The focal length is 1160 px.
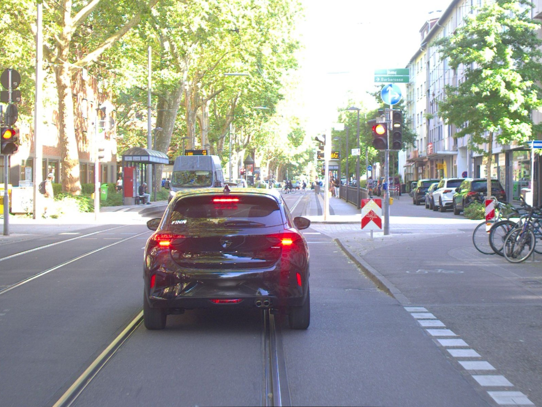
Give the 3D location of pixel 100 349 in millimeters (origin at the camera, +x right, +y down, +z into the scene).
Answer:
(-1562, 1327, 10667)

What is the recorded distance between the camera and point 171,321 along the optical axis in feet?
38.1

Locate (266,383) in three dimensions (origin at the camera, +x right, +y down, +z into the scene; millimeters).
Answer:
(-33, 1357, 8816)

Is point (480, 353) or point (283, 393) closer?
point (283, 393)

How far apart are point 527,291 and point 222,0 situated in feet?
111

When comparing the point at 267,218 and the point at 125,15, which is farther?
the point at 125,15

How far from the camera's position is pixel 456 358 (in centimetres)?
1024

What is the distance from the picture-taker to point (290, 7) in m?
73.5

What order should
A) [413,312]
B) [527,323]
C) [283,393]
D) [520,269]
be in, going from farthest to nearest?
[520,269] > [413,312] > [527,323] > [283,393]

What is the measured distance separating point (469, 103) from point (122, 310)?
35.3m

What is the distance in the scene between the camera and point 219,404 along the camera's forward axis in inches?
314

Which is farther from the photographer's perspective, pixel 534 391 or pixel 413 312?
pixel 413 312

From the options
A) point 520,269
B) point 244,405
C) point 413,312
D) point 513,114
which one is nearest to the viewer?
point 244,405

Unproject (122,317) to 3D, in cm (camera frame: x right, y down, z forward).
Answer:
(-164, 126, 1289)

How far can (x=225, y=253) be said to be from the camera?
11.2 m

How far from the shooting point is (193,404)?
7930mm

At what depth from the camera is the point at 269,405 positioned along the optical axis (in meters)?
8.05

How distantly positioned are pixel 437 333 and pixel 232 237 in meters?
2.40

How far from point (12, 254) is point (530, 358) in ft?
52.8

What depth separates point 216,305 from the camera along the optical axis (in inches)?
434

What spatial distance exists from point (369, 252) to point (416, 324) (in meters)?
10.8

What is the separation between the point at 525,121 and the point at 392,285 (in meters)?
30.3

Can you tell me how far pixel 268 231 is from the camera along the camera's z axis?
11183mm
